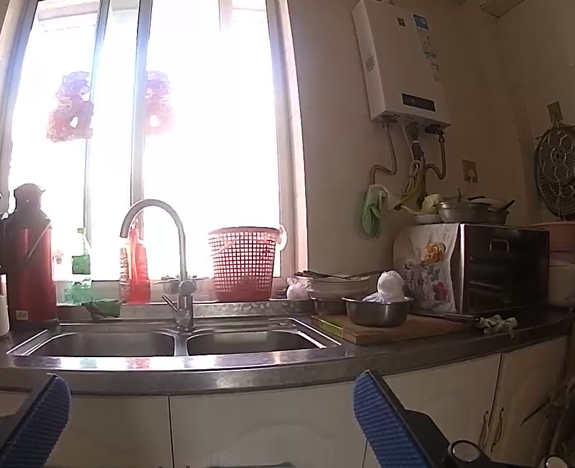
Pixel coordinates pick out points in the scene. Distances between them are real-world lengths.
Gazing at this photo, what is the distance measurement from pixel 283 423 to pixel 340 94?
1115 mm

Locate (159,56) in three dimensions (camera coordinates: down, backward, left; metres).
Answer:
(-0.720, -1.280, 0.469)

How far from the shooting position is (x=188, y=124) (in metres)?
1.280

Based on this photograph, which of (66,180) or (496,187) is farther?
(496,187)

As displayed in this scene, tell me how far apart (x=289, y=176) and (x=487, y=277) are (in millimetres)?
764

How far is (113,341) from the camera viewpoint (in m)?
0.858

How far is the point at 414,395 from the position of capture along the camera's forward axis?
0.717 meters

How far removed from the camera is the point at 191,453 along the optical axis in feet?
1.900

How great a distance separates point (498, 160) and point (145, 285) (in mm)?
1623

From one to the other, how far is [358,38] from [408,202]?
68.6cm

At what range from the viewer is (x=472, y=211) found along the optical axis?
973 millimetres

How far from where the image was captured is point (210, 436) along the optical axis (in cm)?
59.3

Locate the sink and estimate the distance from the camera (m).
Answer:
[107,343], 0.849 m

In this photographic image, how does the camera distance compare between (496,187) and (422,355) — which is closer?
(422,355)

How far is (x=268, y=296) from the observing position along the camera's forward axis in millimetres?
1151

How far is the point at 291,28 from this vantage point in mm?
1274

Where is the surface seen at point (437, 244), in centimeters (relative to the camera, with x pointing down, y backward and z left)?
(2.2, -106.1, -45.9)

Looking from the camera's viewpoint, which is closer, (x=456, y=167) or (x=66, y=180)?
(x=66, y=180)
